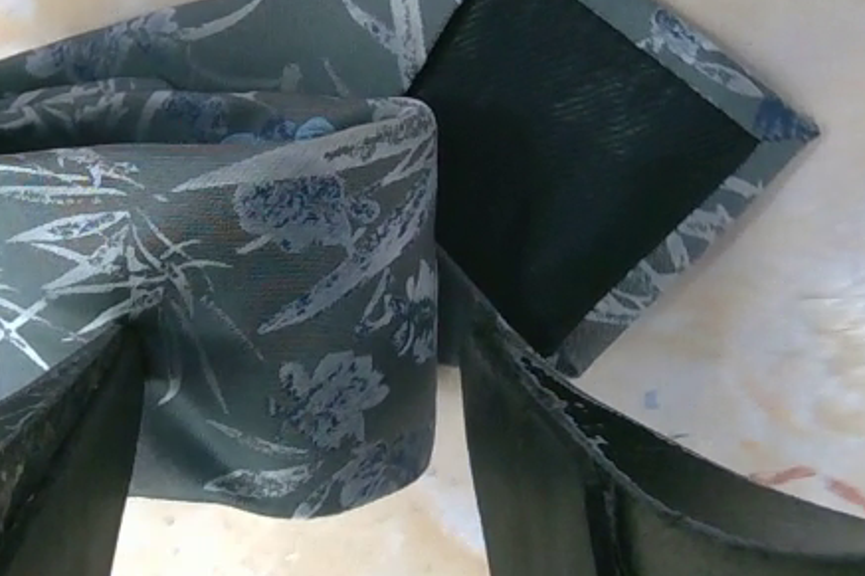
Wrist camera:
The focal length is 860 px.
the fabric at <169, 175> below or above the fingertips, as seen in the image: above
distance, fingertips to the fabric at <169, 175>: 0.04 metres
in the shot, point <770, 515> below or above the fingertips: below
